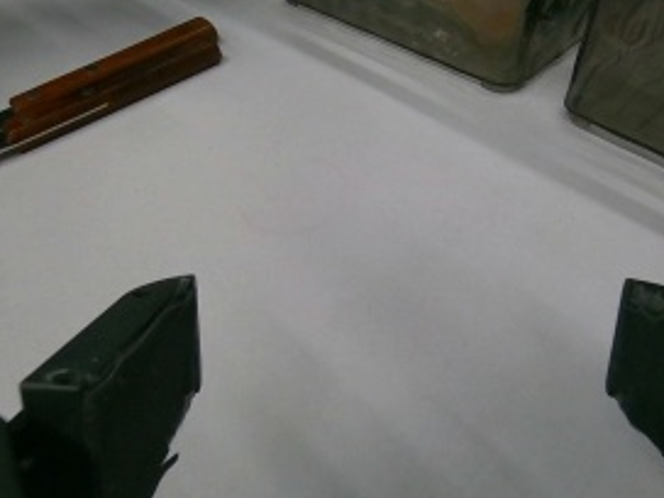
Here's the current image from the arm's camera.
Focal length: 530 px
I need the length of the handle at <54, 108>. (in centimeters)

9.8 cm

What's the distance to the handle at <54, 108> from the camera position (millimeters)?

224 mm

